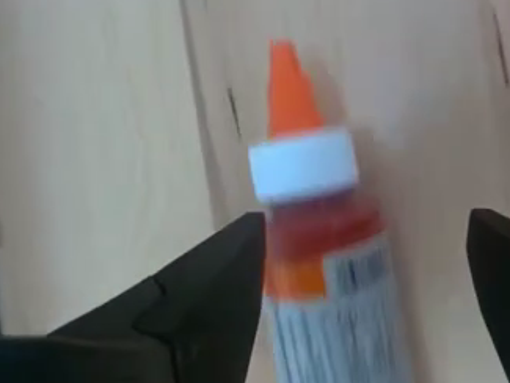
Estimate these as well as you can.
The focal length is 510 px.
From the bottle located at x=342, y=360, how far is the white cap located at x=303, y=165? 48 millimetres
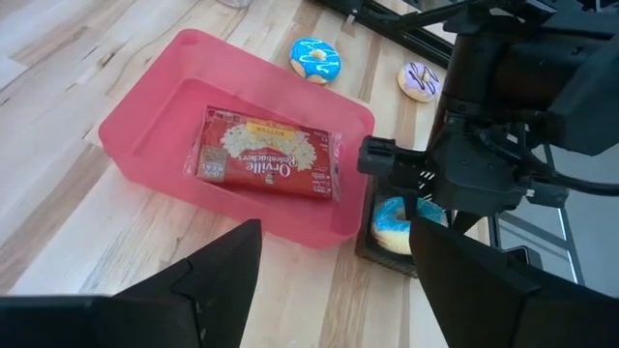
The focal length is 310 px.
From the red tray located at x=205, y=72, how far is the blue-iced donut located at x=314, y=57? 169 millimetres
